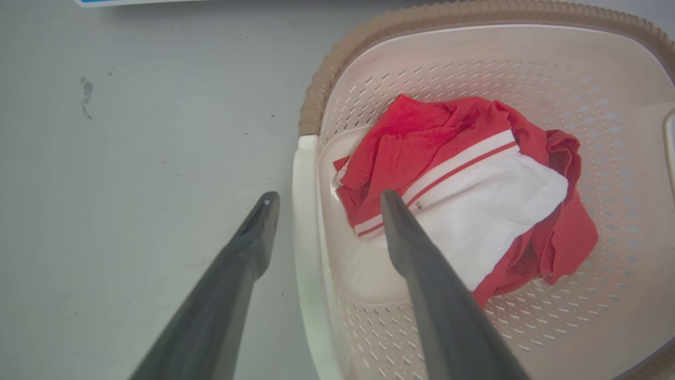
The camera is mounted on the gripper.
Input: What's the camera depth reading for pixel column 153, row 20, in cm?
Output: 25.4cm
Input: For this image, determine the depth of pixel column 592, row 239. In cm, please.
Output: 23.0cm
Input: If you stretched a string from pixel column 592, row 239 straight to pixel column 153, row 20, how long would it be, in cm?
Output: 48.0cm
